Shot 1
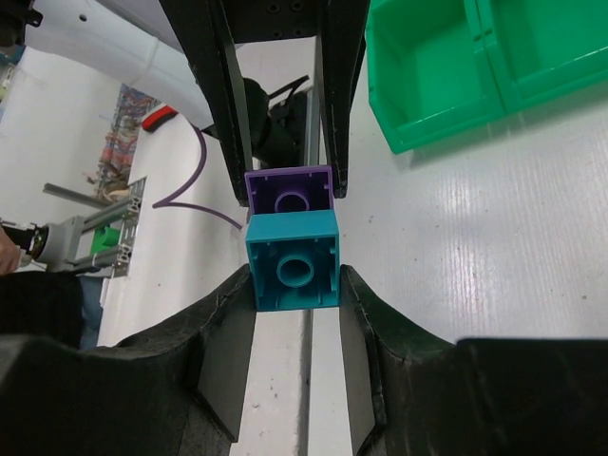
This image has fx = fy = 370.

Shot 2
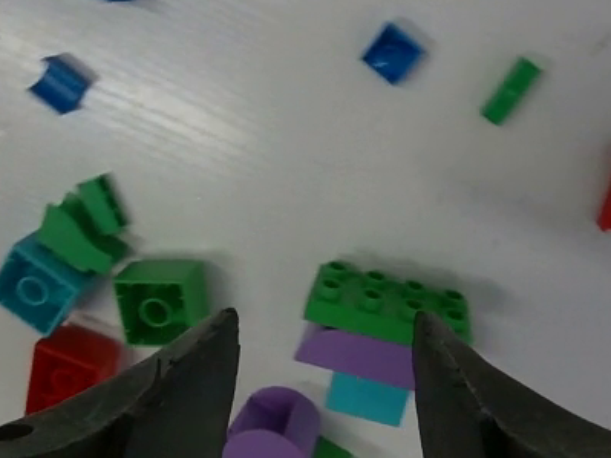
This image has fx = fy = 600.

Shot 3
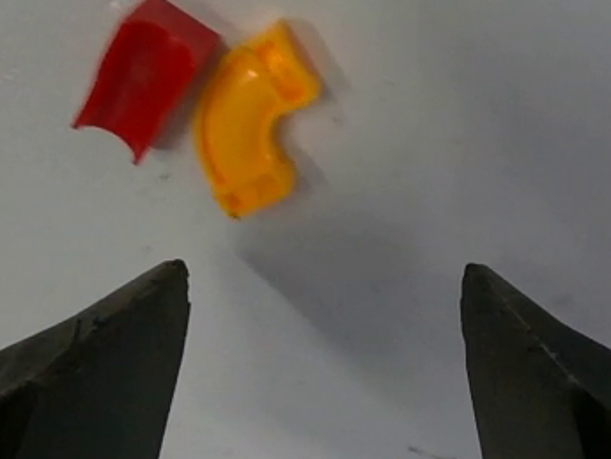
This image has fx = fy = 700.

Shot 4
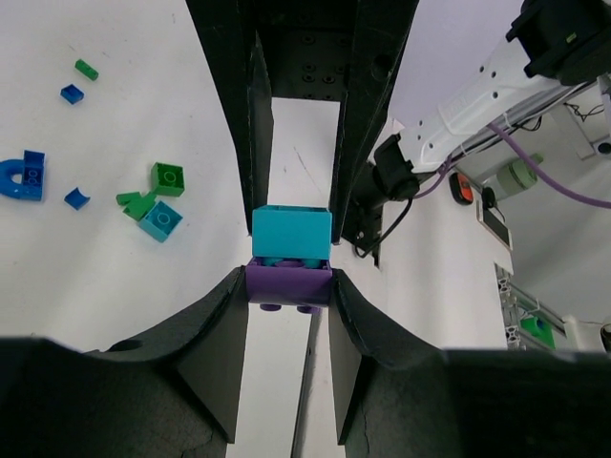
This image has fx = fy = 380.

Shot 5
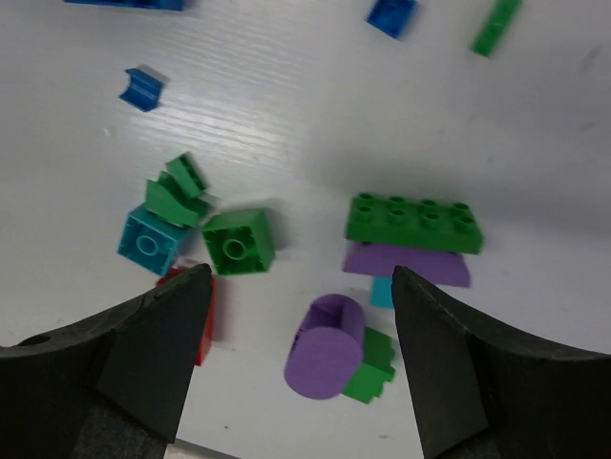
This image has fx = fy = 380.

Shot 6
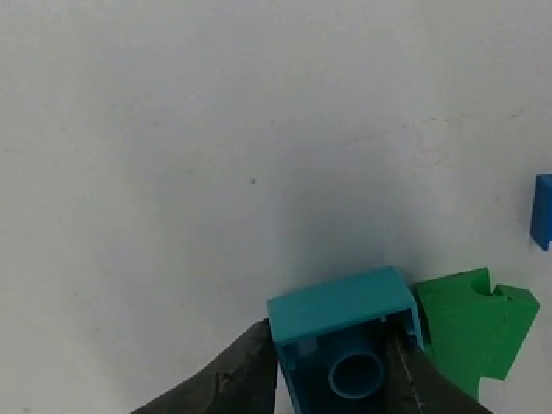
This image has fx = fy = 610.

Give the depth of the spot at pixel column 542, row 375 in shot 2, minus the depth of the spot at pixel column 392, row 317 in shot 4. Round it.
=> -36 cm
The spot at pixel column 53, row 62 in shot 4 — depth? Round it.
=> about 41 cm
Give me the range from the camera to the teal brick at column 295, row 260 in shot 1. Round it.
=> about 14 cm
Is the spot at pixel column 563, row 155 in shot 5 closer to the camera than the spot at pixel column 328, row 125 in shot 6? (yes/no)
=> no
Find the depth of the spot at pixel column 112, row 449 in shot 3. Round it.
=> about 11 cm
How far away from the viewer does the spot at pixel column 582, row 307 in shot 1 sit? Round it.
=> about 30 cm
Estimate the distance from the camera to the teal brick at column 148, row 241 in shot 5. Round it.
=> about 22 cm
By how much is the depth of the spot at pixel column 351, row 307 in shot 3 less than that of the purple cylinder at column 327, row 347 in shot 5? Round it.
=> 4 cm
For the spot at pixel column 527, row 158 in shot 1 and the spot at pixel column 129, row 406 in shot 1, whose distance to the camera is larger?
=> the spot at pixel column 527, row 158 in shot 1
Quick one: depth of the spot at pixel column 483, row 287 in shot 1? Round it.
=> about 35 cm
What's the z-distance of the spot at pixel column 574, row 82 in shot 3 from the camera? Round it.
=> about 14 cm
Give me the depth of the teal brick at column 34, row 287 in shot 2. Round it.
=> about 26 cm
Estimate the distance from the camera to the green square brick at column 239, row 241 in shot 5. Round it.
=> about 21 cm
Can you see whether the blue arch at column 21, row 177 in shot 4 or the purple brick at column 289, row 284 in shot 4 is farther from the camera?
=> the blue arch
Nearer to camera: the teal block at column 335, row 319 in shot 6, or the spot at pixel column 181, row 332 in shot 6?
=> the teal block at column 335, row 319 in shot 6
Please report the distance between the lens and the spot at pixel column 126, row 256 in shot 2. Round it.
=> about 27 cm
